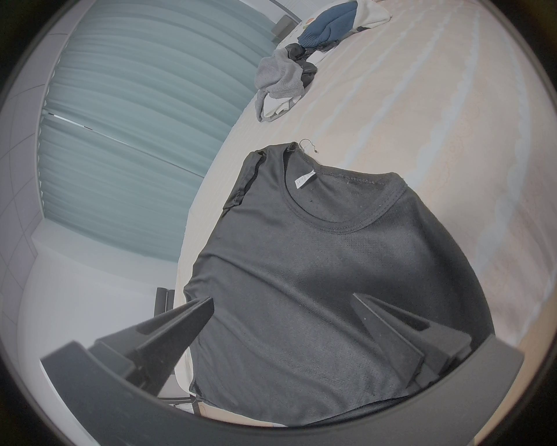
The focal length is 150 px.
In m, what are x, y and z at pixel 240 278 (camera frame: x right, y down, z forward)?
(-0.062, 0.093, 0.238)

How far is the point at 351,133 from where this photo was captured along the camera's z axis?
15.8 centimetres

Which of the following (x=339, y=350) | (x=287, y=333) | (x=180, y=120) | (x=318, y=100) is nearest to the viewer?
(x=339, y=350)

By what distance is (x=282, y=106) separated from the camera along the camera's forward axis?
316 mm

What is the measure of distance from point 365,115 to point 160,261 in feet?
9.664

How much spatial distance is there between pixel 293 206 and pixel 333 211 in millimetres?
60

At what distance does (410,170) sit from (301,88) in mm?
323

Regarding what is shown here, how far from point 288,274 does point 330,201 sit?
0.302 feet

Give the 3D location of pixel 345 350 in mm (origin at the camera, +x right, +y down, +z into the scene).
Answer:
(53, 100, 90)

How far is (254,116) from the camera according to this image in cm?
57.0

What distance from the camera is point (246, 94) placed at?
112.9 centimetres

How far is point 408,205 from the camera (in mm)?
89

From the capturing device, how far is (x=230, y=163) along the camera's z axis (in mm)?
575

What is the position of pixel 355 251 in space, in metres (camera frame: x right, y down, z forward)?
(0.065, 0.024, 0.117)

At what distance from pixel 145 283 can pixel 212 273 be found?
2.385 metres

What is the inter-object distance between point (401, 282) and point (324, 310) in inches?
2.68

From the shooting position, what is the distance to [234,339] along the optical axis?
0.202 m

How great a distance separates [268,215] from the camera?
9.23 inches

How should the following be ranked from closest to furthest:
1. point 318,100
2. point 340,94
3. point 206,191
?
point 340,94 < point 318,100 < point 206,191

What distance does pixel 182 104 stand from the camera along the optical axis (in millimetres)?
985

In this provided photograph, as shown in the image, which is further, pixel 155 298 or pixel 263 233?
pixel 155 298

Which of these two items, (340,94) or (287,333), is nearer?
(287,333)

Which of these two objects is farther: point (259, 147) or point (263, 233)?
point (259, 147)
